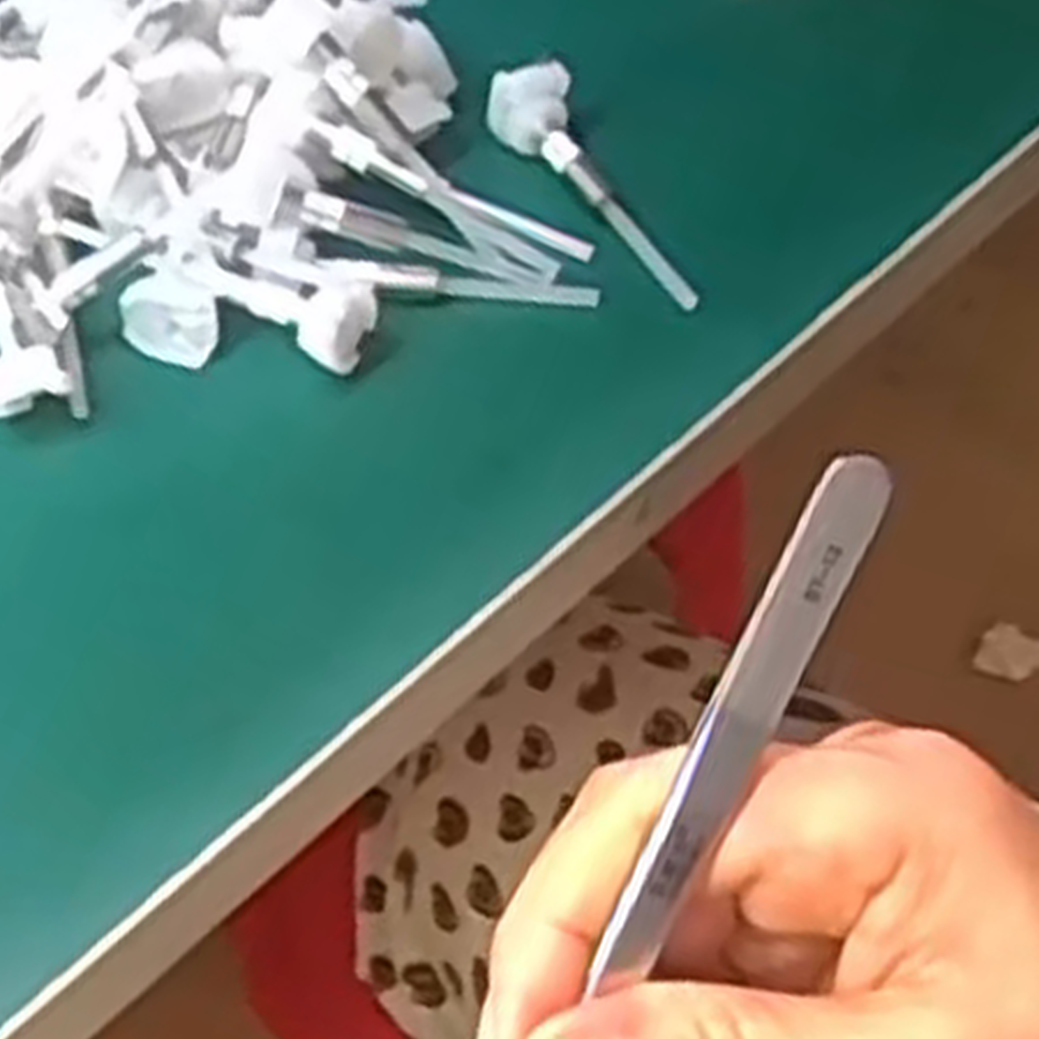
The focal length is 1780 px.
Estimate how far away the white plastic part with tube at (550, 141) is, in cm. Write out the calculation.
Edges: (542, 60), (687, 313)
True span ≈ 6.0 cm
Apparent span = √((687 − 542)² + (313 − 60)²) = 292 px
Distance = focal length × true span ÷ apparent span = 1780 × 6.0 ÷ 292 = 36.6 cm
